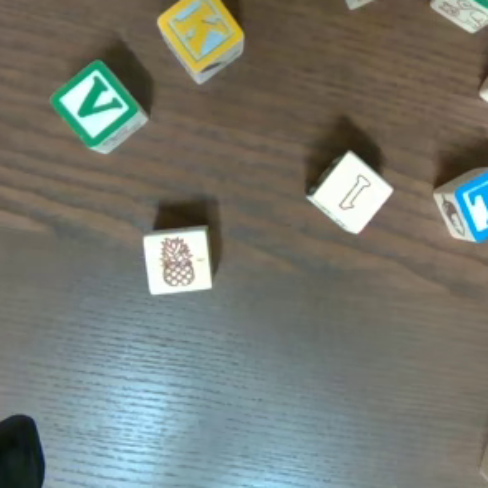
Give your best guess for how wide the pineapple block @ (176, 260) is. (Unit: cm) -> 3.3 cm
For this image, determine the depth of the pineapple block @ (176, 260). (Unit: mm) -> 261 mm
